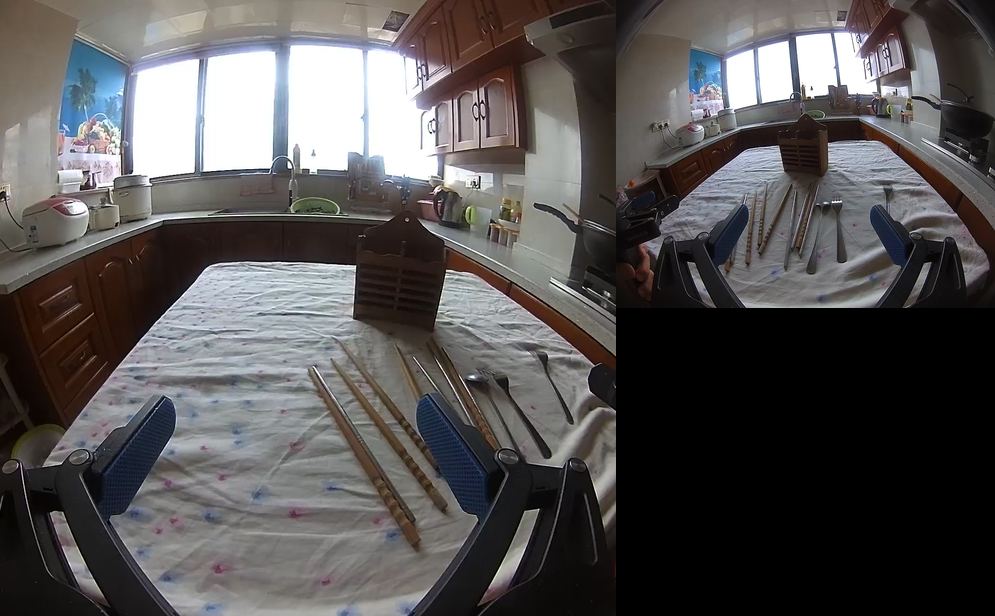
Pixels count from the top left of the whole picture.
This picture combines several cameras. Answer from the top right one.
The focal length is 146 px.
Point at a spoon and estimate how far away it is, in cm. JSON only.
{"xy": [817, 235], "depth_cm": 24.1}
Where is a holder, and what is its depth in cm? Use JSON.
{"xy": [803, 148], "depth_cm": 44.4}
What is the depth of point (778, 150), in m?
0.742
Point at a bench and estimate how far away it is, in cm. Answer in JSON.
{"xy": [853, 166], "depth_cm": 49.2}
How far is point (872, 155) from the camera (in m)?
0.562
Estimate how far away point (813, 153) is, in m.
0.437
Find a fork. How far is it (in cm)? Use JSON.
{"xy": [839, 227], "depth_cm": 24.9}
